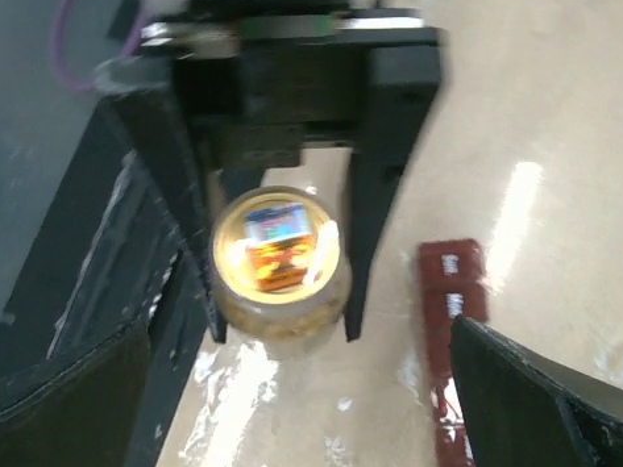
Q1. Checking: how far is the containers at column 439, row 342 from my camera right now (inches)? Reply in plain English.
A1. In this image, the depth of the containers at column 439, row 342 is roughly 12.5 inches.

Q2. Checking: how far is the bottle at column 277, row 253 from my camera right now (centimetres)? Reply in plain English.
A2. The depth of the bottle at column 277, row 253 is 15.3 centimetres.

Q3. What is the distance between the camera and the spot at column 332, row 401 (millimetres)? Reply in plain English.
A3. The spot at column 332, row 401 lies at roughly 337 millimetres from the camera.

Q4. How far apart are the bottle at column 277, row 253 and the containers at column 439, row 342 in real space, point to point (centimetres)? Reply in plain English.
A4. Straight-line distance, the bottle at column 277, row 253 to the containers at column 439, row 342: 19.8 centimetres.

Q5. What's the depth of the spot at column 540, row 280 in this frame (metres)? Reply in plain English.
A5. Relative to the camera, the spot at column 540, row 280 sits at a depth of 0.342 metres.

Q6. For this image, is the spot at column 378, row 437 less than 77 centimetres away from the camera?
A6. yes

